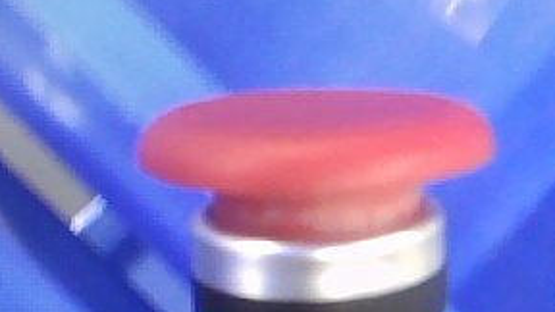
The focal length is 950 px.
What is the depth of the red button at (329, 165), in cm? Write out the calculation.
Physical size ≈ 3.7 cm
Opposite edges: (141, 165), (482, 165)
Size in the image = 482 - 141 = 341 px
Distance from the camera = focal length * physical size / size in the image = 950 * 3.7 / 341 = 10.3 cm
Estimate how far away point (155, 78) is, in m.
0.180
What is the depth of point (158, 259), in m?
0.212
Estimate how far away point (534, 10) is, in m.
0.399
